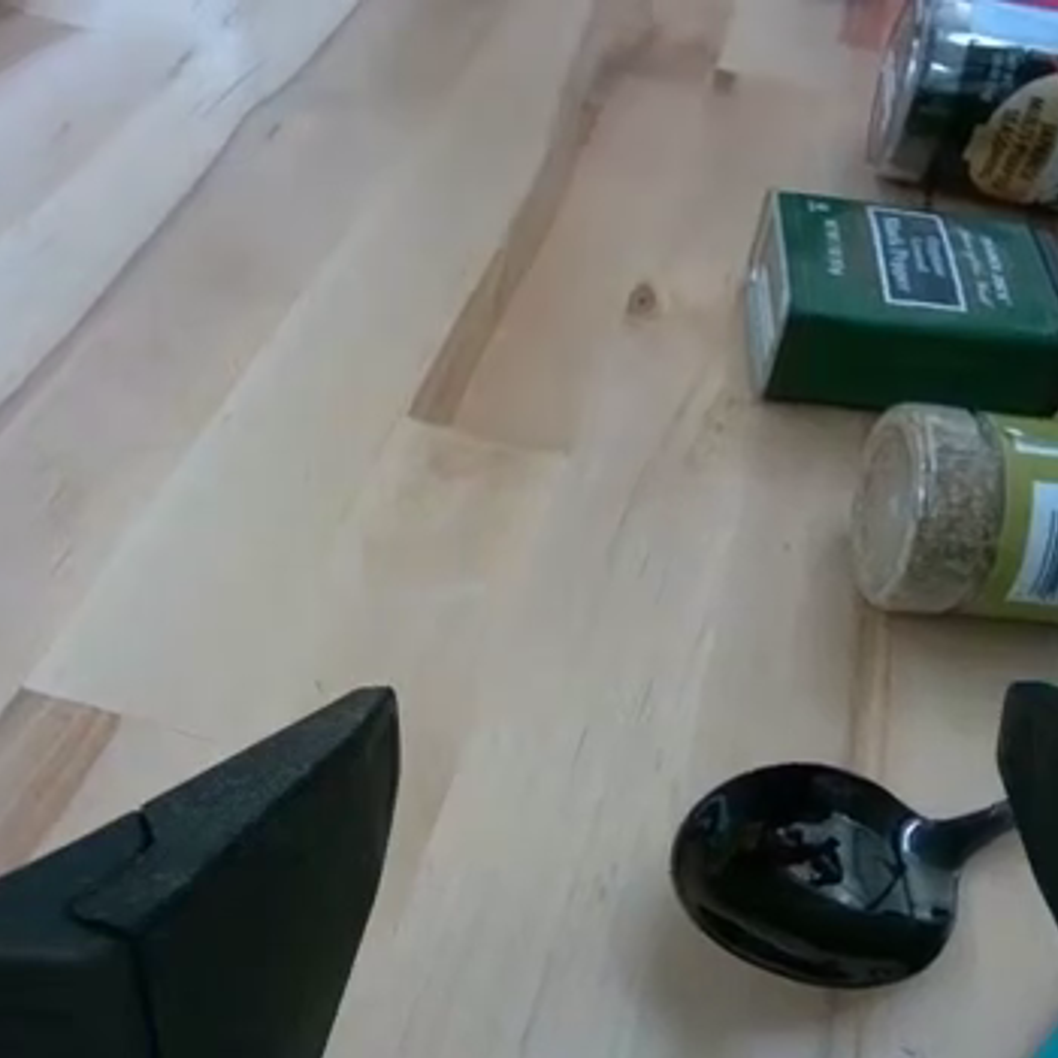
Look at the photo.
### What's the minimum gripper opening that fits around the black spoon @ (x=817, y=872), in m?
It's about 0.038 metres across.

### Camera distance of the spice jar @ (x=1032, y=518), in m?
Approximately 0.194 metres.

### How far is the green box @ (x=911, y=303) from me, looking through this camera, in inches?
9.7 inches from the camera.

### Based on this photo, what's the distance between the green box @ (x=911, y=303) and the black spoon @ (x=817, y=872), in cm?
approx 15.0 centimetres

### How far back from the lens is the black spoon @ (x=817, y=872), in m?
Somewhere near 0.160 metres.

